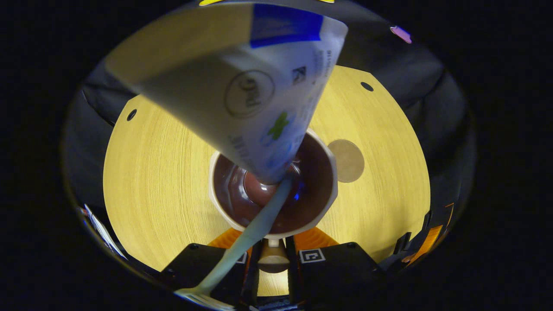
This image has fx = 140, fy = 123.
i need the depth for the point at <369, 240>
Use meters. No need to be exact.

0.20 meters

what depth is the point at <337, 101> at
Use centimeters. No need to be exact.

26 centimeters

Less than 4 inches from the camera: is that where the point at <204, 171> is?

no

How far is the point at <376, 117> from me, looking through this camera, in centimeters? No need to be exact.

26 centimeters

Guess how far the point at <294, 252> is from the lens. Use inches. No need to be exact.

3 inches

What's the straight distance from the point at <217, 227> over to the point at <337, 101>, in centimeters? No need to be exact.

38 centimeters

